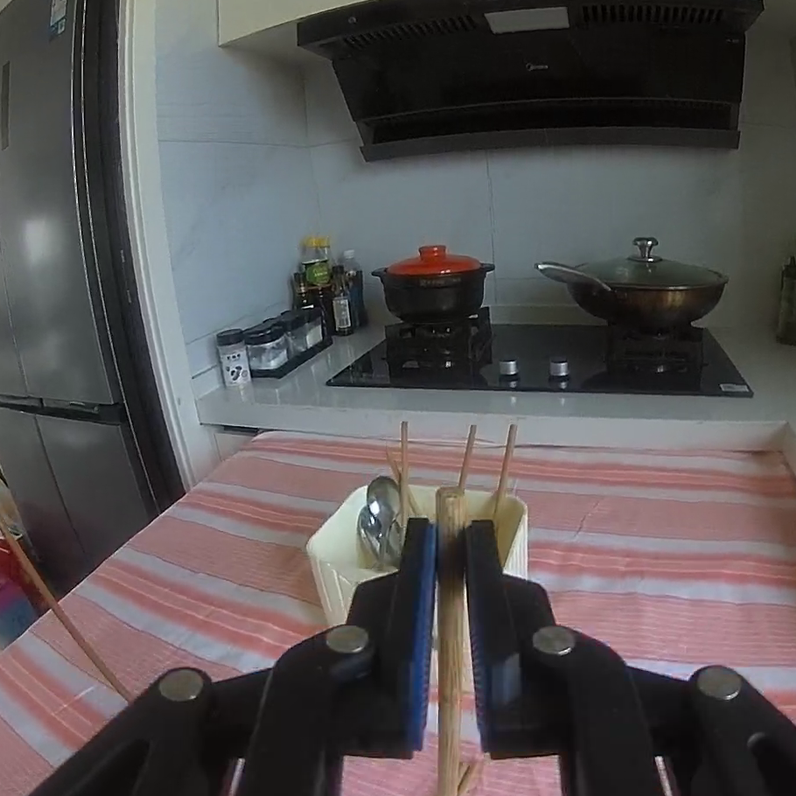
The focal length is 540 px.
(1) Swinging the camera left or right would put the fridge at (x=45, y=364) closer to the centre of view. Which is it?
Solution: Left
(2) With x increasing rightward, is the step dx from the wok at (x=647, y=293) to the image centre positive?
Solution: No
